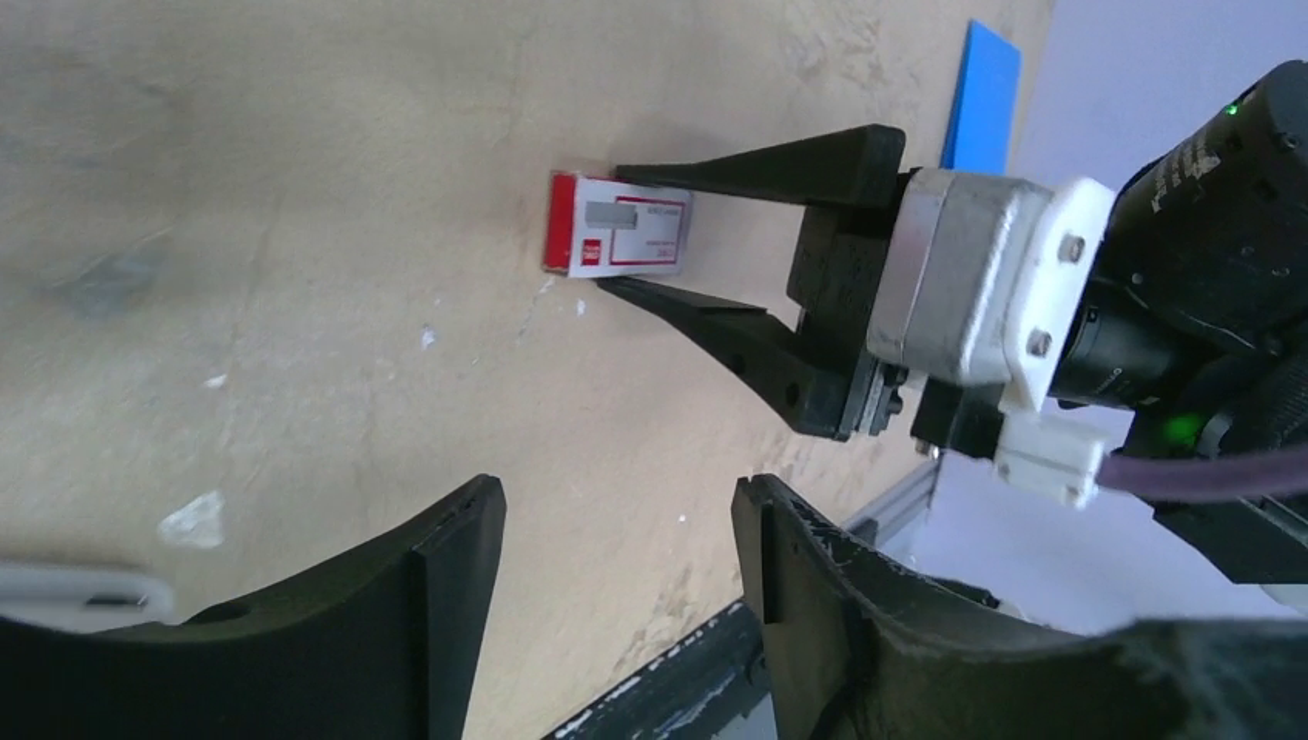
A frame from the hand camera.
In this image, is the red-and-white box located at (619,224) narrower than 0.02 meters? (Y/N) N
Tell me the distance between the camera and the red-and-white box located at (619,224). [m] Roughly is fine. around 0.26 meters
